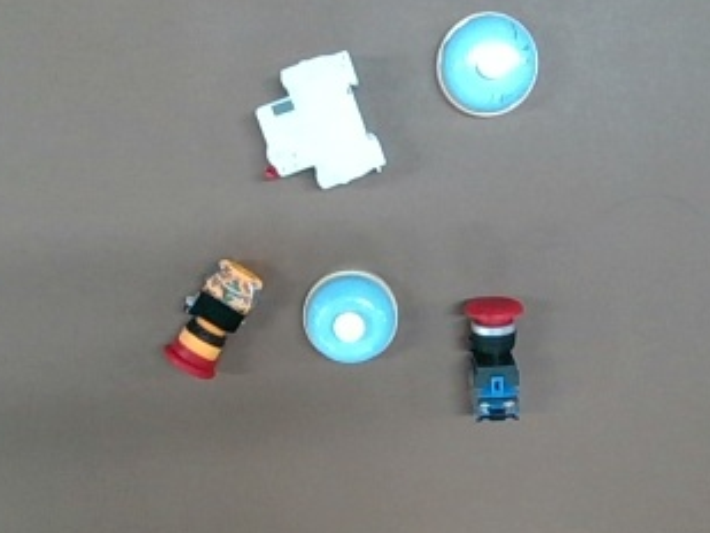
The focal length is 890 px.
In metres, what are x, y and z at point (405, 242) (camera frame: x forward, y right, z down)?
(0.603, 0.034, -0.016)

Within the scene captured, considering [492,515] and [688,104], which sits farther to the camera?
[492,515]

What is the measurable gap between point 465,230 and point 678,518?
10.32 inches

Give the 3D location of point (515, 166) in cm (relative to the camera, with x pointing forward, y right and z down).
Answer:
(59.3, 10.7, -6.6)

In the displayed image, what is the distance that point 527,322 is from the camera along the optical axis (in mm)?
608

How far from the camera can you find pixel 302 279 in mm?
609

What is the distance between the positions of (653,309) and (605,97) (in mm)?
146

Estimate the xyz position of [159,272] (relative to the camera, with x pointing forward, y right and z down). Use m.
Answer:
(0.611, -0.133, 0.005)

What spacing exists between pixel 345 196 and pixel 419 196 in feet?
0.16

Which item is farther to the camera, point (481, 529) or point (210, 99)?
point (481, 529)

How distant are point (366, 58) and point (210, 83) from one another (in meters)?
0.10

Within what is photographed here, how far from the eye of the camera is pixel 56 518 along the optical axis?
64.1 cm

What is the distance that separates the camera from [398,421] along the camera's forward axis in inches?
24.50

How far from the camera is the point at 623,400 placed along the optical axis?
0.61 meters

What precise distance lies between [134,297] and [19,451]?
0.472ft

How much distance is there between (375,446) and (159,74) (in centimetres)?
29.1

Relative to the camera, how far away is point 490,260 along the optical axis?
0.60 metres

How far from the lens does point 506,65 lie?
542mm

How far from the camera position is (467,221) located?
599mm

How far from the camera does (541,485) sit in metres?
0.63

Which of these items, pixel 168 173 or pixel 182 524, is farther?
pixel 182 524
